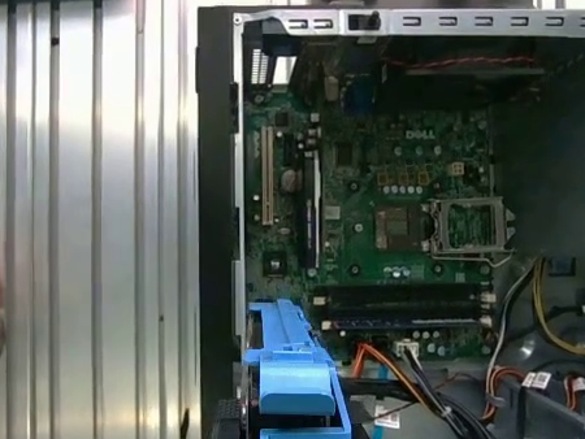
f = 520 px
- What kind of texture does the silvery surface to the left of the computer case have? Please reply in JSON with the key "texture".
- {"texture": "smooth metallic with long parallel grooves"}
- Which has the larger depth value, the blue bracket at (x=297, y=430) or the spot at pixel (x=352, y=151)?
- The spot at pixel (x=352, y=151), it's more distant.
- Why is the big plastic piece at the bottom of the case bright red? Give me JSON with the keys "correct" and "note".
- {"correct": false, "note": "The big plastic piece at the bottom of the case is light blue, not red."}
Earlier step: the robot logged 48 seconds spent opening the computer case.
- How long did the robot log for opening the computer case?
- The robot logged 48 seconds for opening the case.
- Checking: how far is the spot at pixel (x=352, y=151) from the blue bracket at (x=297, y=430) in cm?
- ~36.8 cm
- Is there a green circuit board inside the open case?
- Yes, a green circuit board is mounted inside the case.
